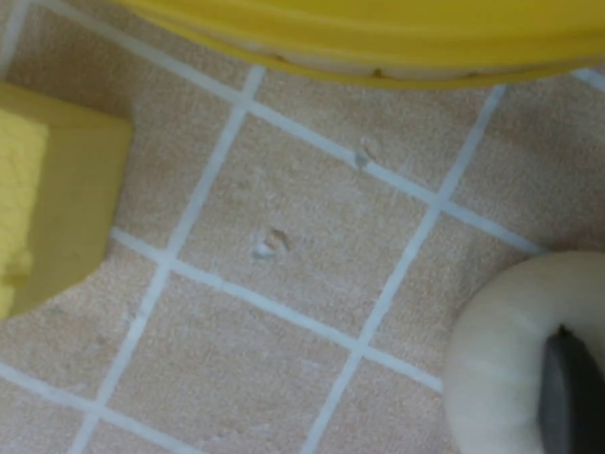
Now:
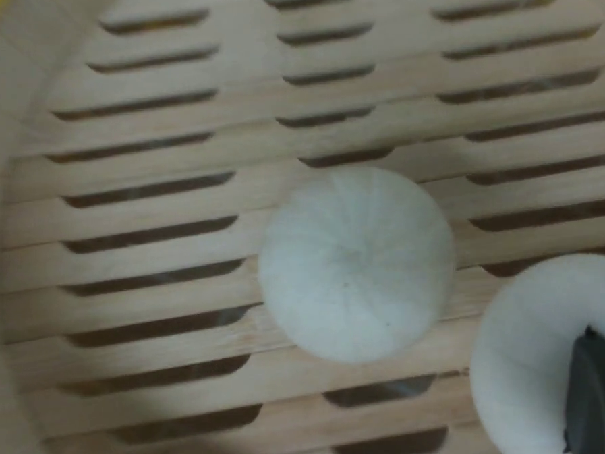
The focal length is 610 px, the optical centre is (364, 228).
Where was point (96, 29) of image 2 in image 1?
out of view
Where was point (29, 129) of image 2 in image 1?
out of view
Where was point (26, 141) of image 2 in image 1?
out of view
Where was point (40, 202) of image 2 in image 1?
out of view
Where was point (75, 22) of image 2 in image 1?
out of view
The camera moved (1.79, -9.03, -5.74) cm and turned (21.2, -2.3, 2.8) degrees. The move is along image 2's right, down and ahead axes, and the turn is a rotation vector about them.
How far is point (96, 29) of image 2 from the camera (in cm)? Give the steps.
In image 1: out of view, so can't triangulate
Estimated depth ≈ 19.4 cm
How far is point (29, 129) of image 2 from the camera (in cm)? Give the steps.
In image 1: out of view, so can't triangulate
Estimated depth ≈ 18.7 cm
